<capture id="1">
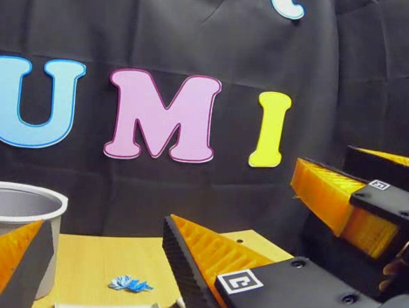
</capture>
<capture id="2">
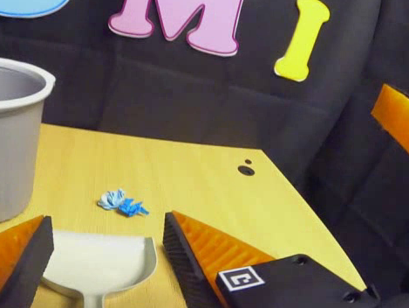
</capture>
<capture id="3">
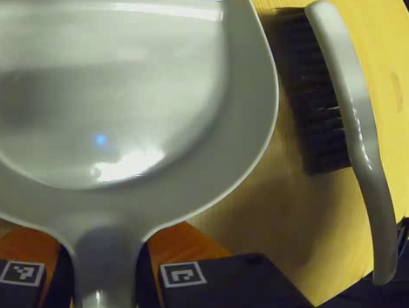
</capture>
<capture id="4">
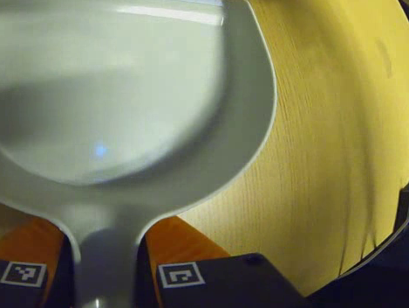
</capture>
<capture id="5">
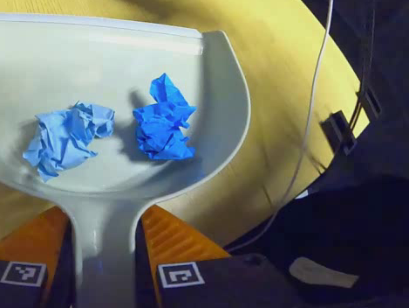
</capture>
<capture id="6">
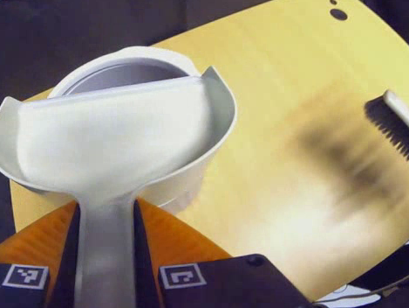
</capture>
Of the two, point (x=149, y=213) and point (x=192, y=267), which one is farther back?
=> point (x=149, y=213)
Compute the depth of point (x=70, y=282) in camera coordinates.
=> 8.7 centimeters
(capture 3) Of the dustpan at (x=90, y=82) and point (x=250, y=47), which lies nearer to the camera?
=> the dustpan at (x=90, y=82)
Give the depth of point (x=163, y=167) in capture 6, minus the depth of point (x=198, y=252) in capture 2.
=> 4.2 centimeters
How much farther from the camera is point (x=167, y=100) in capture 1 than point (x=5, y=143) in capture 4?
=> 67.2 centimeters
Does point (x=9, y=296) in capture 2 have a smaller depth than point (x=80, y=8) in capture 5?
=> yes
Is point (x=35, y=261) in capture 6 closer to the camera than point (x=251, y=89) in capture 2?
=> yes
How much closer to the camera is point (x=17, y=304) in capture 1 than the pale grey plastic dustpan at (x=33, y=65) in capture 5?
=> 5.4 centimeters
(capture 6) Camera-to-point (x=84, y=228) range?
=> 11.2 centimeters
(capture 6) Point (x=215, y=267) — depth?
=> 8.7 centimeters
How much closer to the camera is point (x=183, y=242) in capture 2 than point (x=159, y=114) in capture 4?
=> 3.0 centimeters
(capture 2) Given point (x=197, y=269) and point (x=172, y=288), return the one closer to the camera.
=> point (x=197, y=269)
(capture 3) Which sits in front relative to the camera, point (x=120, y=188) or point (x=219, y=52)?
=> point (x=120, y=188)
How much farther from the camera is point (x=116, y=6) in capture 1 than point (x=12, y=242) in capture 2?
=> 59.3 centimeters
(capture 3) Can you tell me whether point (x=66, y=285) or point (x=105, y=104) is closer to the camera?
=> point (x=66, y=285)
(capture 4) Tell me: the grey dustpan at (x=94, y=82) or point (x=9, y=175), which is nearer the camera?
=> point (x=9, y=175)
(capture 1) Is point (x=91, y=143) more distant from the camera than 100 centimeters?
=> no
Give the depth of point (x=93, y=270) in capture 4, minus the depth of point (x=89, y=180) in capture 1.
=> -65.5 centimeters
